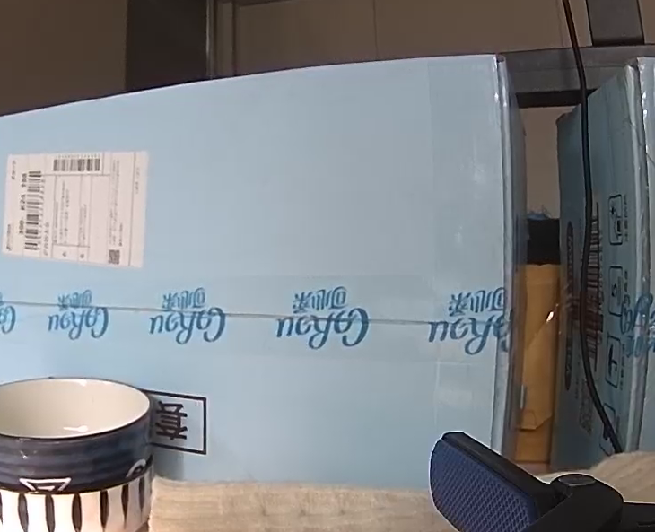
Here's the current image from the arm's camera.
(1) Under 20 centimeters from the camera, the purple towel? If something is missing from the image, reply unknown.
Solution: unknown
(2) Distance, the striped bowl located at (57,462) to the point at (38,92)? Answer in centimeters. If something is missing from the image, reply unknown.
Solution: 250.5
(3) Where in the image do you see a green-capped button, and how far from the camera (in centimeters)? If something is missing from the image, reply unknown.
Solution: unknown
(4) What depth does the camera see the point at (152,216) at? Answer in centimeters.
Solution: 39.2
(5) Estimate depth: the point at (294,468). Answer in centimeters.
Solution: 36.2
